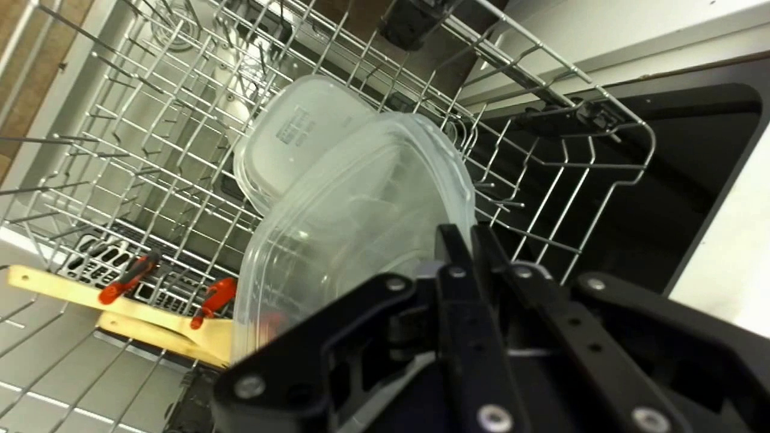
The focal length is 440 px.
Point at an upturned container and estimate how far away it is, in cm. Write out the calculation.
Pixel: (301, 127)
Edges: (239, 183), (346, 86)
Size in pixels = sqrt((346 - 239)^2 + (183 - 86)^2) = 144 px
True size: about 15.0 cm
Depth = focal length * true size / size in pixels = 440 * 15.0 / 144 = 45.8 cm
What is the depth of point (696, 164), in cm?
38.6
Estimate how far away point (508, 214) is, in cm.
62.2
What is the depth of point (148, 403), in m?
0.503
